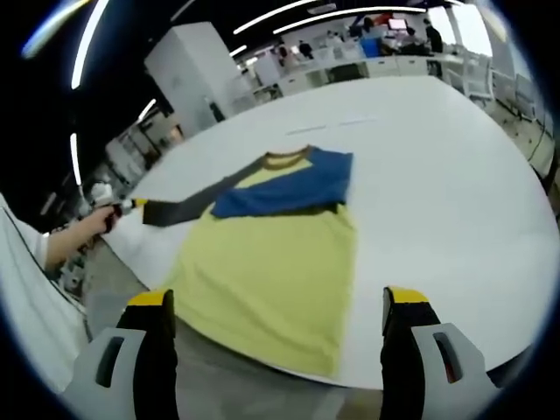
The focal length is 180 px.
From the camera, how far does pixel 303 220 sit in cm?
30.2

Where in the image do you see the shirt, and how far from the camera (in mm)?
(271, 254), 281 mm

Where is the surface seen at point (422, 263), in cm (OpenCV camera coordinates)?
(17.5, 6.5, 16.8)

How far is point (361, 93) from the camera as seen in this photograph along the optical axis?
0.609 m

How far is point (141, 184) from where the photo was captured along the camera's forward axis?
1379mm

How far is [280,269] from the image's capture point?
0.256m

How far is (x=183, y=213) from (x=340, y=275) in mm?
480

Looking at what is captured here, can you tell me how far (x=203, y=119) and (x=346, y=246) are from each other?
320.5 cm

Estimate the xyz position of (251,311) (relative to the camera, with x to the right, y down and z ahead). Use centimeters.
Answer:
(-3.5, 13.9, 22.5)

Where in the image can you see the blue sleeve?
[289, 182]

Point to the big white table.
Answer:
(437,175)

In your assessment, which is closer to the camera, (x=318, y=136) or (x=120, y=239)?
(x=318, y=136)

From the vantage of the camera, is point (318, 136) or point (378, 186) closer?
point (378, 186)

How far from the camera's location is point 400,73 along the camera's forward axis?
4.413 feet

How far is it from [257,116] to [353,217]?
86.4 cm

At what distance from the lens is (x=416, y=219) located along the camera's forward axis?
209mm

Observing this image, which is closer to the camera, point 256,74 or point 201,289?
point 201,289

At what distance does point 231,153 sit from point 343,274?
60.6 centimetres

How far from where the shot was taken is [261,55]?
3.883m

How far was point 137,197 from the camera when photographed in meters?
1.097

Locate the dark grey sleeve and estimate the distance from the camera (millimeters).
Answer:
[197,203], 513 millimeters
